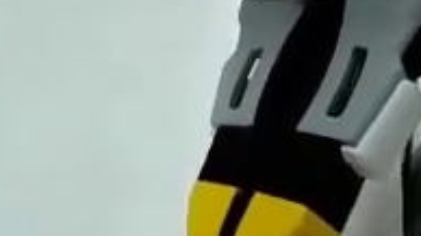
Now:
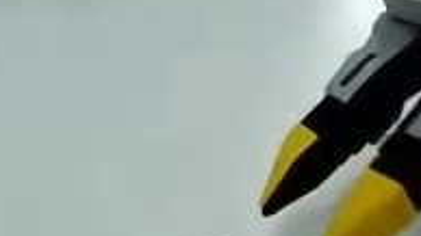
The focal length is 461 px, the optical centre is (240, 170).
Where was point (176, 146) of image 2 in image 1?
[0, 162]
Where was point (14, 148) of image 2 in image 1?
out of view
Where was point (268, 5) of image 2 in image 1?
out of view
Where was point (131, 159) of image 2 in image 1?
out of view
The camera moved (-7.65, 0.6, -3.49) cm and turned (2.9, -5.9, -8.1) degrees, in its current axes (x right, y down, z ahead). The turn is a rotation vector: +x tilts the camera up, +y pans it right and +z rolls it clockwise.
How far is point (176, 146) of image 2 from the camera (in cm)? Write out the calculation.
In image 1: (0, 162)
Lens distortion: too large to triangulate
Estimated depth ≈ 30.3 cm
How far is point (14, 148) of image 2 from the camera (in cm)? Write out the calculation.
In image 1: out of view, so can't triangulate
Estimated depth ≈ 28.8 cm
